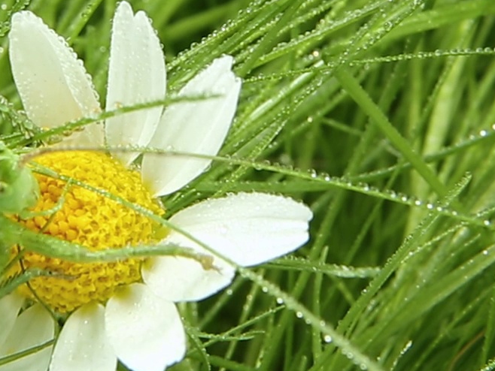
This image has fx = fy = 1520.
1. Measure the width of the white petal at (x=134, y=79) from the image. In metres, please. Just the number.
0.004
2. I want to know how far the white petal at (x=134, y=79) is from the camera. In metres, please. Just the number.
0.097
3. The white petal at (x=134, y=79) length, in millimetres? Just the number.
10
